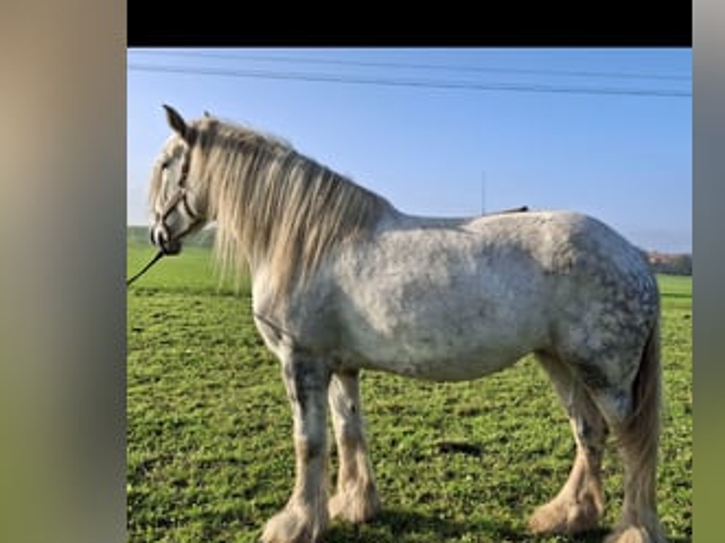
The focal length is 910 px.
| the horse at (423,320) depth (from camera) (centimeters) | 440 |
